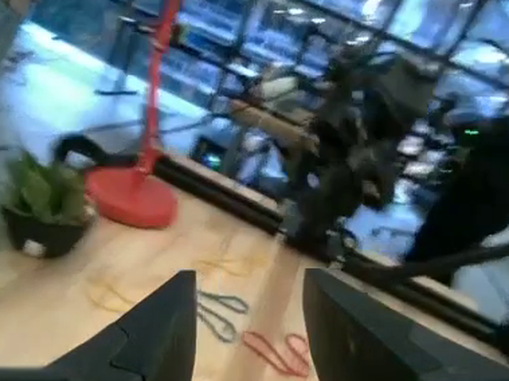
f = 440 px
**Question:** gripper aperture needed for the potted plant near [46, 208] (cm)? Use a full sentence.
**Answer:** The width across the potted plant near [46, 208] works out to 9.3 centimetres.

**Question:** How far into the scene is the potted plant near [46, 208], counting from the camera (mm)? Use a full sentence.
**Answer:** The distance between the lens and the potted plant near [46, 208] is 436 millimetres.

